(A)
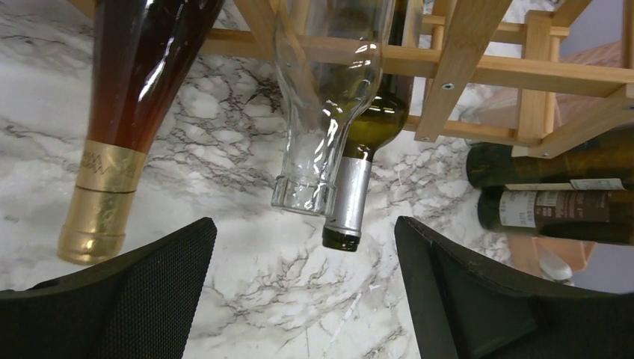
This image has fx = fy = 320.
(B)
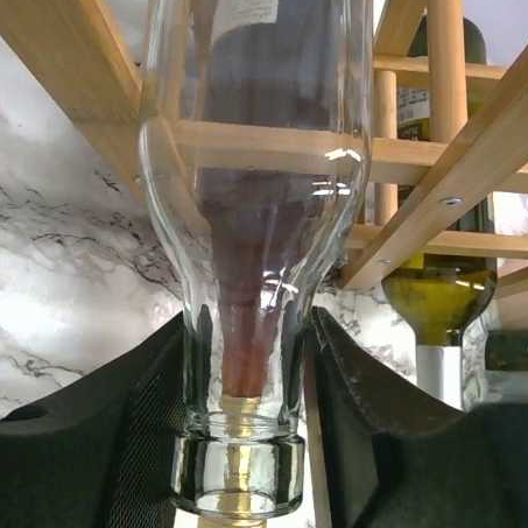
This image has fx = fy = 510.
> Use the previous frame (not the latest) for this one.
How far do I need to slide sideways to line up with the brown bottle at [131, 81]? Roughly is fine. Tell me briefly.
90 mm left, more or less.
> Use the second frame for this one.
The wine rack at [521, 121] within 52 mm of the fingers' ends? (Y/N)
N
